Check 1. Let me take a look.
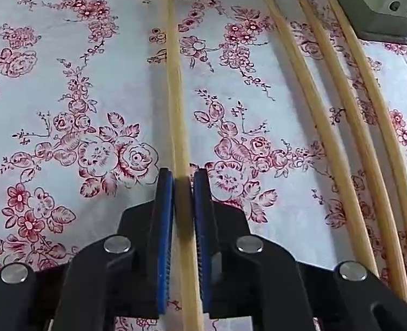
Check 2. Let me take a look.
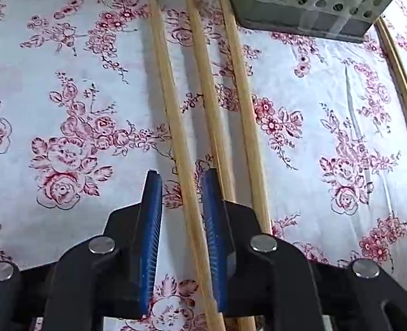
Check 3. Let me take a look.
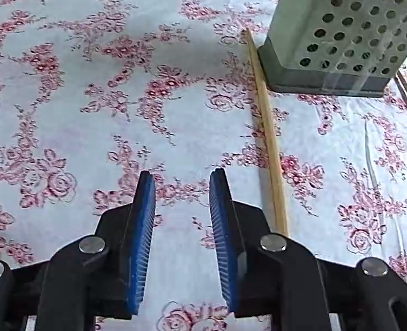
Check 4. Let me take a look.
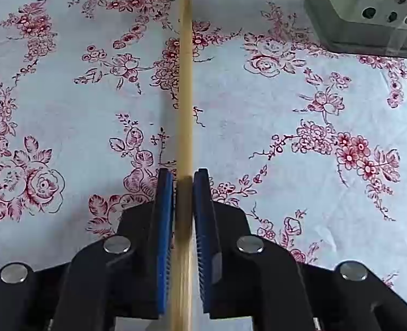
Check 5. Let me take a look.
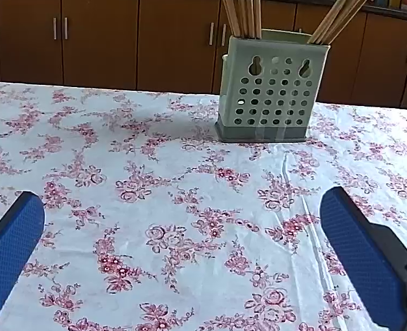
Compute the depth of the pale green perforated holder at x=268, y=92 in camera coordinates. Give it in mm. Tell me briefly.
Roughly 404 mm from the viewpoint.

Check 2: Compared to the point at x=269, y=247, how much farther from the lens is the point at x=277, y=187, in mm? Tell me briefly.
86 mm.

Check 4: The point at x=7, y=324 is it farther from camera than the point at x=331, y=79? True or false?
false

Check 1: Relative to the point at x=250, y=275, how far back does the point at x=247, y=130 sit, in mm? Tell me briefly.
That's about 74 mm.

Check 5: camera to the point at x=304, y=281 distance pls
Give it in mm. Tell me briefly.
It's about 253 mm away.

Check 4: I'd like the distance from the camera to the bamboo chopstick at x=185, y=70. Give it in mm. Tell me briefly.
About 153 mm.

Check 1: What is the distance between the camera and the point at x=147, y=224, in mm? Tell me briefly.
The camera is 90 mm from the point at x=147, y=224.

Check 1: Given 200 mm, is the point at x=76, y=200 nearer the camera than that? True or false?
true

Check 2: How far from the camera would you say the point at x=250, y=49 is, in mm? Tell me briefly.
204 mm.

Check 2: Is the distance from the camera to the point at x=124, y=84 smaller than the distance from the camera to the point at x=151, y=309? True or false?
false

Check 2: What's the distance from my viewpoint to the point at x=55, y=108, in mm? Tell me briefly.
146 mm.

